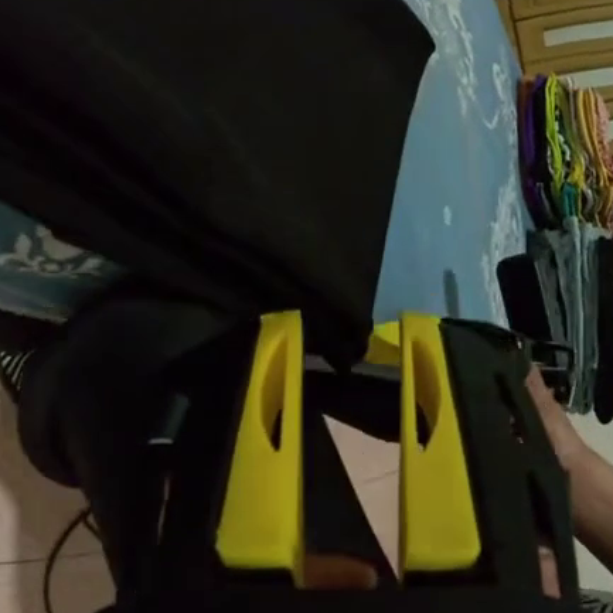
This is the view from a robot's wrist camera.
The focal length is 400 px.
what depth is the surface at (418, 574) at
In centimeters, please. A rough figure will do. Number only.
6
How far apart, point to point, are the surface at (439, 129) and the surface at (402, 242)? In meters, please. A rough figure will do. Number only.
0.22
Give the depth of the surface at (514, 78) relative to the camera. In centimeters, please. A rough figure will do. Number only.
96
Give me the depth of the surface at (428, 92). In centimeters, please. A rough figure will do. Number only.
46
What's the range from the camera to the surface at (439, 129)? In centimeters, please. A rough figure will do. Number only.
49
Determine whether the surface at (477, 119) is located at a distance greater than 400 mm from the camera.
Yep
